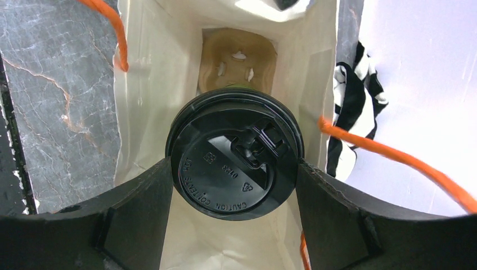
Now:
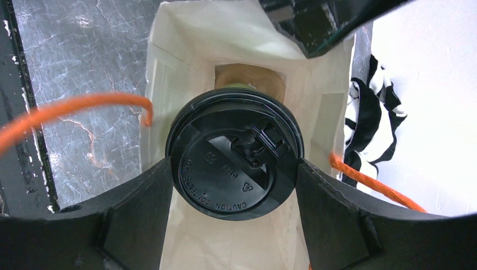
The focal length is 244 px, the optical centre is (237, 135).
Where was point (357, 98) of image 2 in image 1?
[343, 82]
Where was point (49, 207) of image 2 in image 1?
[15, 173]
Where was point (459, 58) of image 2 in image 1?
[440, 49]
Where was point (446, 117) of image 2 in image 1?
[424, 107]
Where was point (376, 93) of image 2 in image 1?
[361, 79]
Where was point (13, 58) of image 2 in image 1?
out of view
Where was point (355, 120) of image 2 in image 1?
[340, 104]
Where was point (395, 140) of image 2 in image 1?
[375, 126]
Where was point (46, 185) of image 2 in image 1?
[11, 147]
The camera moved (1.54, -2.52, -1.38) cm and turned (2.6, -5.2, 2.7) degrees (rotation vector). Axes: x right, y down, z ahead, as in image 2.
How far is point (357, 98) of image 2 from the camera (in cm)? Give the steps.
Same point in image 1: (343, 82)
Lens distortion: small
With the camera's turn undone = (343, 82) rotated by (-2.6, 5.2, -2.7) degrees = (367, 86)
Shift in y = 86 − 98 = -12 px
Pixels from centre = 86 − 135 = -49 px
Depth = (focal length × move down − pixels from centre × move ahead) / shift = (244 × (-2.52) − (-49) × (-1.38)) / (-12) = (-614.88 − 67.62) / (-12) = -682.5 / (-12) = 56.9 cm
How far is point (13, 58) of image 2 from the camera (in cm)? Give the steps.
Same point in image 1: out of view, so can't triangulate
Depth by eye ≈ 26.1 cm
